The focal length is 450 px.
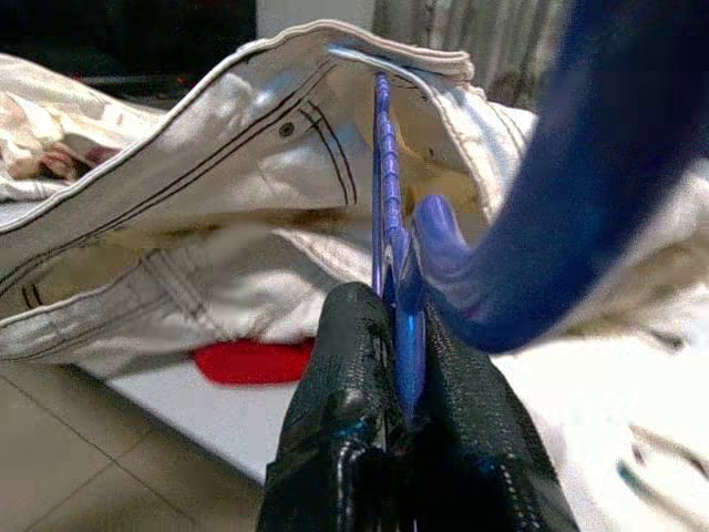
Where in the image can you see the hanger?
[382, 166]

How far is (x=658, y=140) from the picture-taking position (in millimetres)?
50

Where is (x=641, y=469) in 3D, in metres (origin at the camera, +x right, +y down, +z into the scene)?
(0.145, 0.103, 0.221)

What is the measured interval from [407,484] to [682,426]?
0.828 feet

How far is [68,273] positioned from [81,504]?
0.902 m

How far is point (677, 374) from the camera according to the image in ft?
0.942

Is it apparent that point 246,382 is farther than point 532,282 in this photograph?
Yes

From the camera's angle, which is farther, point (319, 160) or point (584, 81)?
point (319, 160)

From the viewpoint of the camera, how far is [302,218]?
28.1cm

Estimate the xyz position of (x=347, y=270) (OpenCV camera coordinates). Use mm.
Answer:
(-3, 6, 262)

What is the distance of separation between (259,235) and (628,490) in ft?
0.772

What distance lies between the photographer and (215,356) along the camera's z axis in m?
0.298

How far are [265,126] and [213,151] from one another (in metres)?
0.029

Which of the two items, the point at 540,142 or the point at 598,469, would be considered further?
the point at 598,469

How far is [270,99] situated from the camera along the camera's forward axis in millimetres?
212

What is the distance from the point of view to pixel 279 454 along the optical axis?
0.202 feet

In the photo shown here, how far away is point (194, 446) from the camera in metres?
0.259

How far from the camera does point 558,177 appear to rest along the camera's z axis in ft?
0.172
